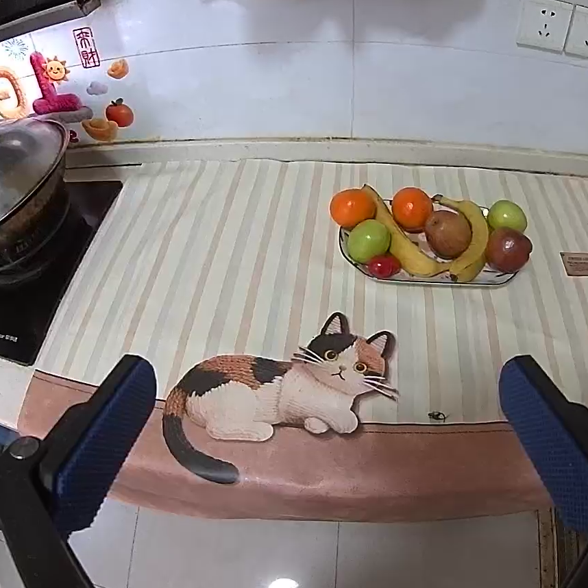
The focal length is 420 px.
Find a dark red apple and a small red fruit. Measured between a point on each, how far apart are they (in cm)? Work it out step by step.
Dark red apple: pixel (506, 250), depth ≈ 52.6 cm
Small red fruit: pixel (384, 266), depth ≈ 55.4 cm
Offset across the image ≈ 16.5 cm
Depth offset = 55.4 − 52.6 = 2.8 cm
Straight-line distance = √(offset across the image² + depth offset²) = √(16.5² + 2.8²) = 16.7 cm
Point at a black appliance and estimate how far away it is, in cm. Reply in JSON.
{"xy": [0, 312], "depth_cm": 53.3}
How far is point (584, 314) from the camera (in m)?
0.526
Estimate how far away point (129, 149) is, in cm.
77.3
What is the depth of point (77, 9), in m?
0.478
